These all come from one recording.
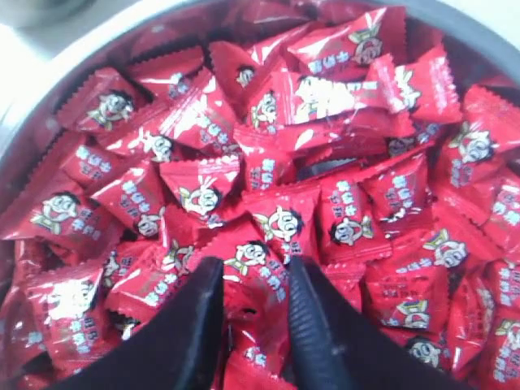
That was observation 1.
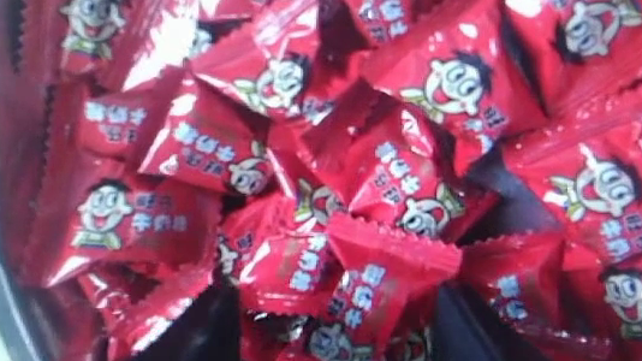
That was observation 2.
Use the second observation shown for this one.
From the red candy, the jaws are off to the left as seen in the photo.
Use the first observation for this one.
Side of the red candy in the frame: left.
